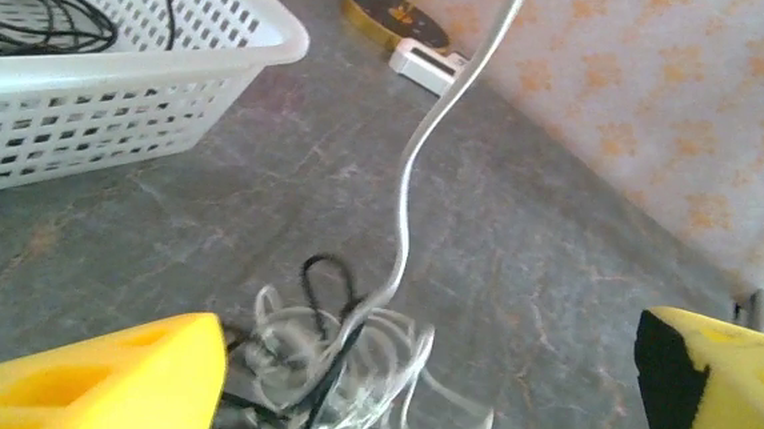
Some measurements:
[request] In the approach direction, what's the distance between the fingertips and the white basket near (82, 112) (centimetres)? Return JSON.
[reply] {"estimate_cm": 14.4}
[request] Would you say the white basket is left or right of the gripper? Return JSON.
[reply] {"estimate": "left"}
